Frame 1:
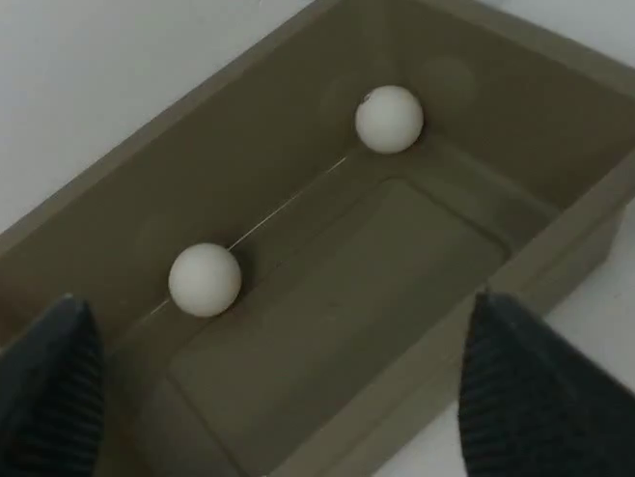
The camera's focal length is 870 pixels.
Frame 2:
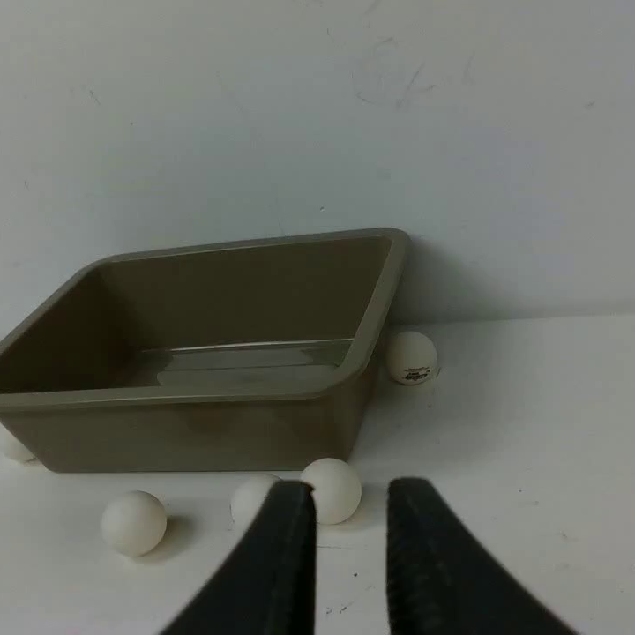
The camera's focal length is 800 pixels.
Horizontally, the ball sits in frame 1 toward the left.
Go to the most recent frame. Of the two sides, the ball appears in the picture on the left.
